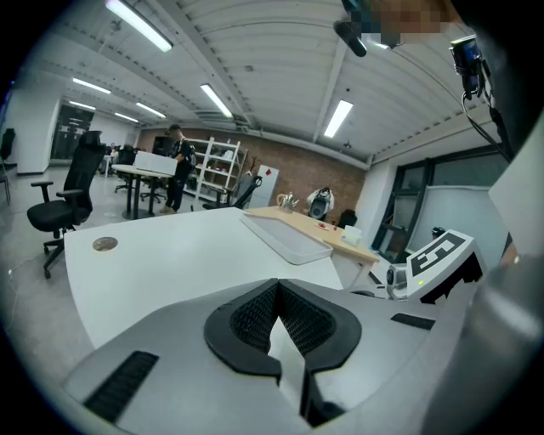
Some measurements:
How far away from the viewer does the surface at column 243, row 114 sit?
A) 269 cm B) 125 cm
A)

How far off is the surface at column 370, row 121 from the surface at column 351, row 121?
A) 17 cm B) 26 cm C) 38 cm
C)

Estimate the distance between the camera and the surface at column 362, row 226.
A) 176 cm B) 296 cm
B)

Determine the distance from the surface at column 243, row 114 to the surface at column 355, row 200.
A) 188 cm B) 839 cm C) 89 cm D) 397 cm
D)

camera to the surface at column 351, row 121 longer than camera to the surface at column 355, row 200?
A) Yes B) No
B)

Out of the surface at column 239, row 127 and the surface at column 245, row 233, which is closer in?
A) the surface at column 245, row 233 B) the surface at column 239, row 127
A)

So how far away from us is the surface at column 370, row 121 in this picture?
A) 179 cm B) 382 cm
A)

